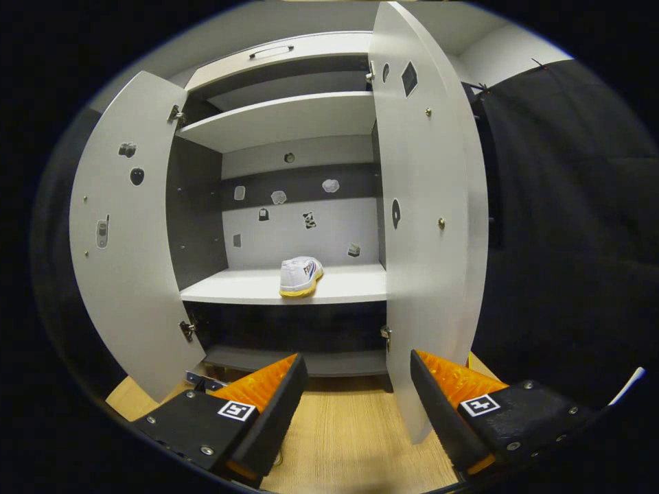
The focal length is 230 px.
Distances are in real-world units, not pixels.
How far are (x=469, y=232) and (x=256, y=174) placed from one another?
0.668m

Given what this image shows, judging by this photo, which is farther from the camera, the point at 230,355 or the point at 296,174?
the point at 296,174

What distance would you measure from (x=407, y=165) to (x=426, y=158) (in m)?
0.054

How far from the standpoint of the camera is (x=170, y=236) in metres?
0.414

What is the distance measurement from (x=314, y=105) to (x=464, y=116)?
441 mm

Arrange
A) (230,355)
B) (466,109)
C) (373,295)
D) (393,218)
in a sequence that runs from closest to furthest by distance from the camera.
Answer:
(466,109) → (393,218) → (373,295) → (230,355)

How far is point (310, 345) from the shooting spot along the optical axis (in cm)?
49.8

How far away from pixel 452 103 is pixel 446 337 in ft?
0.608

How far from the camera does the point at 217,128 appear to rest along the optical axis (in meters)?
0.437

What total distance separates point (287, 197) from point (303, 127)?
24.8 cm

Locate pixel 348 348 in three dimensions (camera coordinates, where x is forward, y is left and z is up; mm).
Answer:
(474, -40, -281)

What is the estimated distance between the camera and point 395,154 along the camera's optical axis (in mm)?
240

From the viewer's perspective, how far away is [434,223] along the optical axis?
0.495 ft

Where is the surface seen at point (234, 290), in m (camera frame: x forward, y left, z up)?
(0.440, 0.213, -0.107)

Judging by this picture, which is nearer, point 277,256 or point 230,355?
point 230,355

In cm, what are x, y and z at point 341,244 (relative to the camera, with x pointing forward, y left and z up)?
(65.5, -3.6, 0.8)

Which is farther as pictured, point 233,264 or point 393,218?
point 233,264

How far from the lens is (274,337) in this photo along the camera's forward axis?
1.771 feet

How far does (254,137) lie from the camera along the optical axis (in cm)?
55.1

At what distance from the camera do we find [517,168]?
2.013ft

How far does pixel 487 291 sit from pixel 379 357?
0.721 metres

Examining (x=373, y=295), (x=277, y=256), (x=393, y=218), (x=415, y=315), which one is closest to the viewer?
(x=415, y=315)

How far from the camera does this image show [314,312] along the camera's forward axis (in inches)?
26.08
